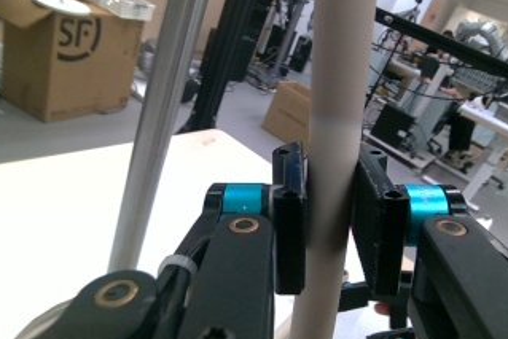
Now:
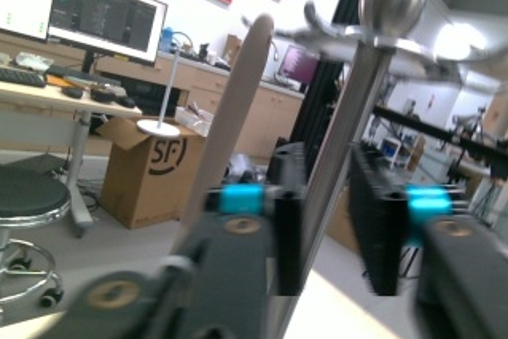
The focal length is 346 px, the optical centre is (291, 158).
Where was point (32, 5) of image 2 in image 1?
out of view
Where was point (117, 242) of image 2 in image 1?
[31, 136]
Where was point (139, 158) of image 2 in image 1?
[42, 39]
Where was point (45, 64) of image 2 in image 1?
out of view
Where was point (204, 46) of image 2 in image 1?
out of view
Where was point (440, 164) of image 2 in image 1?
[376, 62]
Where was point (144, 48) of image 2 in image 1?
out of view
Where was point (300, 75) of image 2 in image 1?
out of view
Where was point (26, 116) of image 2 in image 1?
out of view
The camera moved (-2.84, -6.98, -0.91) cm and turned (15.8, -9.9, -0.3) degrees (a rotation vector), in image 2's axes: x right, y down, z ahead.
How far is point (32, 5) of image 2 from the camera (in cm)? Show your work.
Same point in image 1: out of view, so can't triangulate
Depth by eye ≈ 132.3 cm
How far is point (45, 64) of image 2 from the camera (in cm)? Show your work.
Same point in image 1: out of view, so can't triangulate
Depth by eye ≈ 152.9 cm
